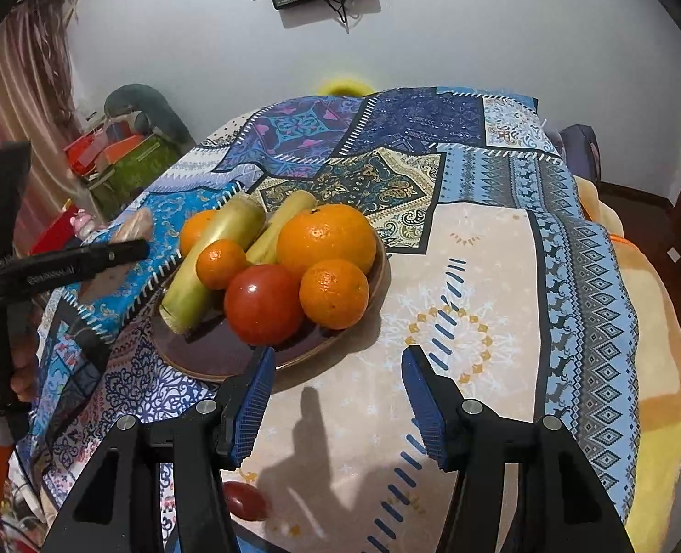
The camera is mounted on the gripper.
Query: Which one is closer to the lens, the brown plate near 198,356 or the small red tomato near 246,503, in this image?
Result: the small red tomato
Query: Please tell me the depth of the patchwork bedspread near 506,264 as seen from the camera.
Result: 18.2 centimetres
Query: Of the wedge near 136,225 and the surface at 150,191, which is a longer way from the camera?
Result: the surface at 150,191
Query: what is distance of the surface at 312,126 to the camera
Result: 43.6 centimetres
